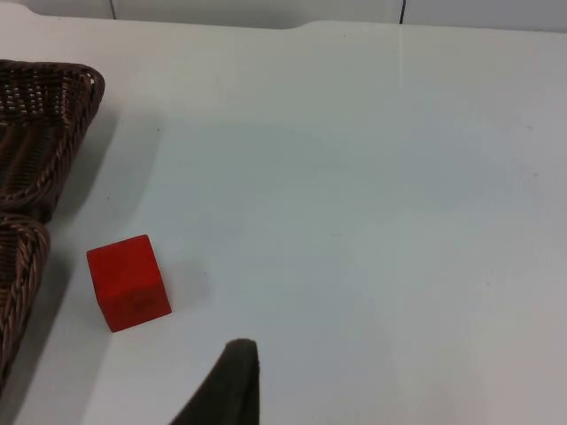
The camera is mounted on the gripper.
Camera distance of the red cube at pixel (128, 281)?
39.8 cm

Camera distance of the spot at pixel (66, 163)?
46.3 cm

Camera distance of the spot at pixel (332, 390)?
39.4 cm

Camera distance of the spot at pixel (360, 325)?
42.9 cm

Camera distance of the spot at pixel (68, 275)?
46.1 cm

